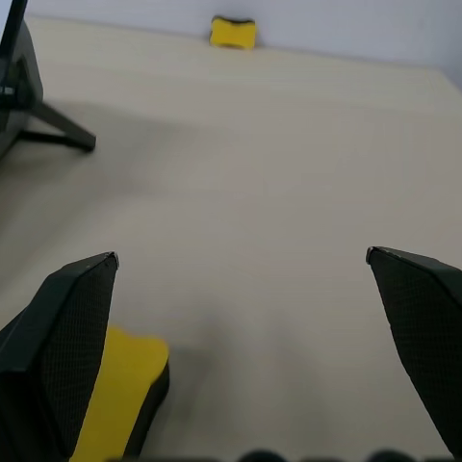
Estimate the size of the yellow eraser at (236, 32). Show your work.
True size: about 5.8 cm
Edge pixels: (212, 30), (255, 35)
Size in pixels = sqrt((255 - 212)^2 + (35 - 30)^2) = 43 px
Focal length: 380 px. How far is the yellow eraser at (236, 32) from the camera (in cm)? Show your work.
Distance = focal length * true size / size in pixels = 380 * 5.8 / 43 = 51.3 cm
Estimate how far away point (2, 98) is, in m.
0.186
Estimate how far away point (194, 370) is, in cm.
16.2
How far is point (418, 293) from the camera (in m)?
0.079
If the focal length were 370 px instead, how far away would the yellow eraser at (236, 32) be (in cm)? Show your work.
Distance = focal length * true size / size in pixels = 370 * 5.8 / 43 = 49.9 cm
